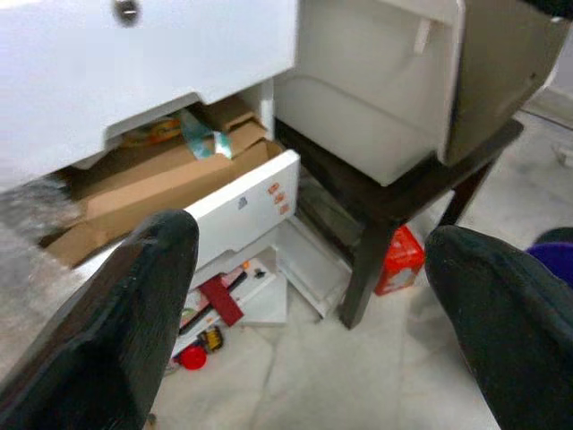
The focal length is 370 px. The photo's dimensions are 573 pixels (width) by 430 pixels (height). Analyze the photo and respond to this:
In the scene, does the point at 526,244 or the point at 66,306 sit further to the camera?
the point at 526,244

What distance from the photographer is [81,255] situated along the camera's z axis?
452mm

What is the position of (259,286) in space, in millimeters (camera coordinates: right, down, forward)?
(-69, 169, 860)

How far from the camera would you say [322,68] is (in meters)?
0.504

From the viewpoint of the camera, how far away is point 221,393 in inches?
30.64

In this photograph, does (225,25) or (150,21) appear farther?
(225,25)

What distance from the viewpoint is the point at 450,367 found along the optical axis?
827 millimetres

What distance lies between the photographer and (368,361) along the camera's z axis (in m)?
0.830

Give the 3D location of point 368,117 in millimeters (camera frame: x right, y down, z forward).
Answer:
(110, -134, 503)

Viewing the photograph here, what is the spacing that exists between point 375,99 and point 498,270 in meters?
0.438

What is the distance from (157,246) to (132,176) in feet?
1.503

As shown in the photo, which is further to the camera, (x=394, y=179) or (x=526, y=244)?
(x=526, y=244)

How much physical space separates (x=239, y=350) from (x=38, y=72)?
69.3 cm

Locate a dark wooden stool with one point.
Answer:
(394, 202)

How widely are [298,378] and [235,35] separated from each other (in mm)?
694

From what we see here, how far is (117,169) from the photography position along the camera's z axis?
19.37 inches

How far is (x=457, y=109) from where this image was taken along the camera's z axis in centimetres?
40.3

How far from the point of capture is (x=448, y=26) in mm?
357
